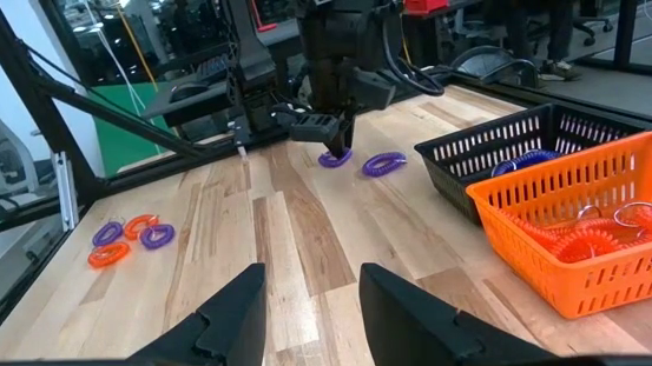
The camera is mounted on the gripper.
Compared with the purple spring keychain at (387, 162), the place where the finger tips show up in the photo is lower.
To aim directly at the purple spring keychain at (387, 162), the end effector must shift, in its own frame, down.
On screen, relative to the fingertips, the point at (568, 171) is higher.
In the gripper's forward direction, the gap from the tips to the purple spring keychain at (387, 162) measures 0.402 m.
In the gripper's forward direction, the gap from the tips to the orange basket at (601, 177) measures 0.200 m.
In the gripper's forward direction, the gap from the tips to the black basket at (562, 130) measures 0.297 m.
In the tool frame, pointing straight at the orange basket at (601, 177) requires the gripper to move down.
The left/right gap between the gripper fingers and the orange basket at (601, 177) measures 0.245 m right.
